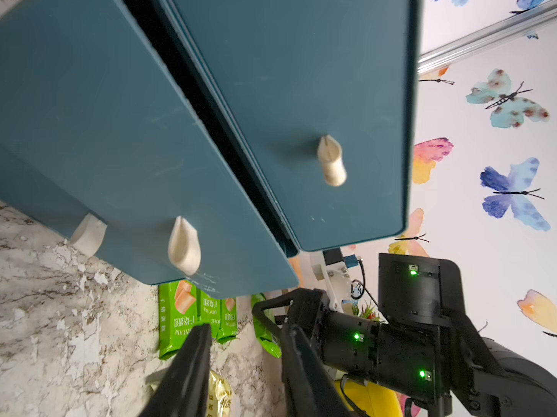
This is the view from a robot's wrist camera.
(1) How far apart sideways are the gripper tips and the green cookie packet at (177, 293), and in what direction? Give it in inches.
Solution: left: 2.7 inches
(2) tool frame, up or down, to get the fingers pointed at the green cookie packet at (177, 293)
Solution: down
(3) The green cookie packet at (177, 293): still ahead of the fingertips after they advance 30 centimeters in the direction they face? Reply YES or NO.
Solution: NO
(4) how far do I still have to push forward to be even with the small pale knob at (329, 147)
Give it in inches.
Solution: approximately 1.7 inches
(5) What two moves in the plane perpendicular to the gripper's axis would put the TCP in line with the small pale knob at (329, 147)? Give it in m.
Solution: right: 0.036 meters and up: 0.054 meters
